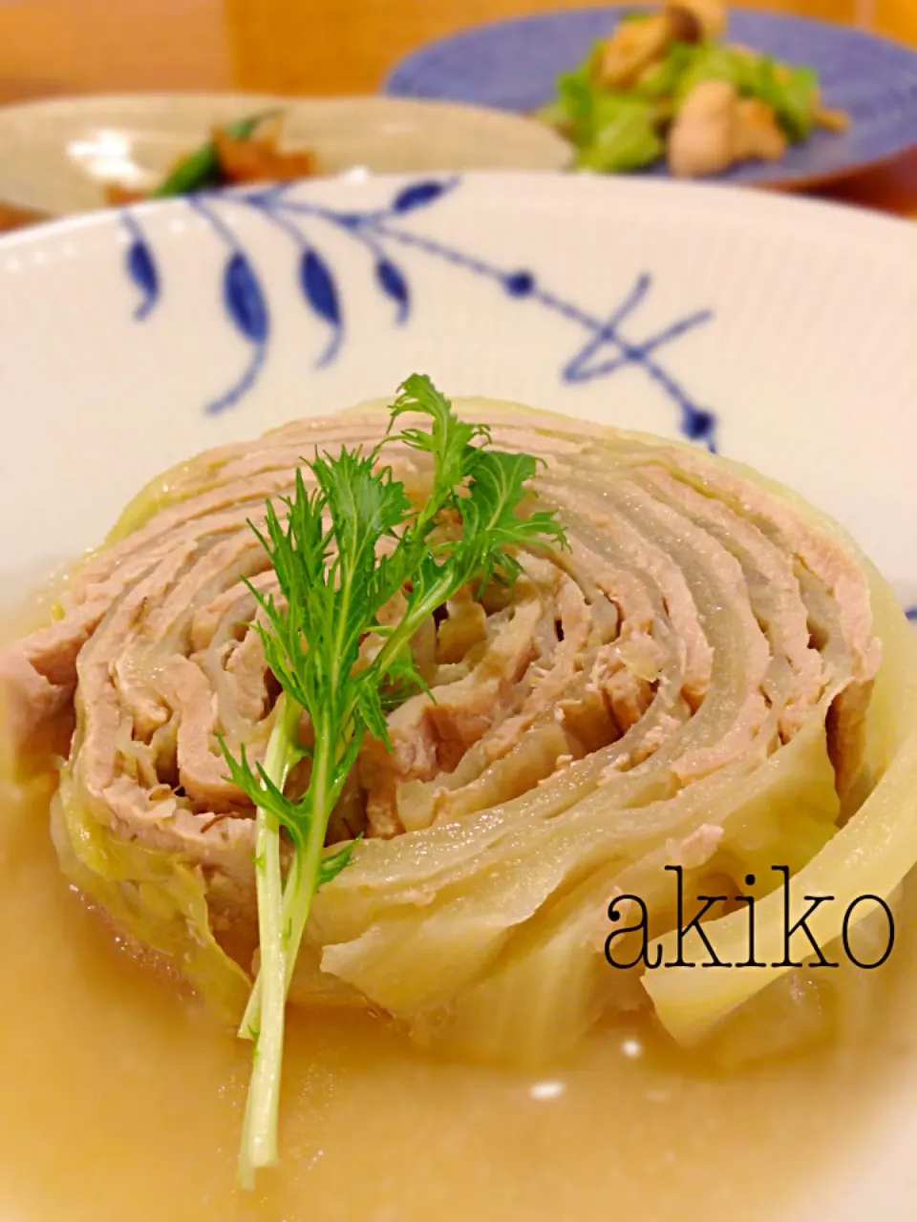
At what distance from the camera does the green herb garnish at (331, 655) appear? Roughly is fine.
~197 mm
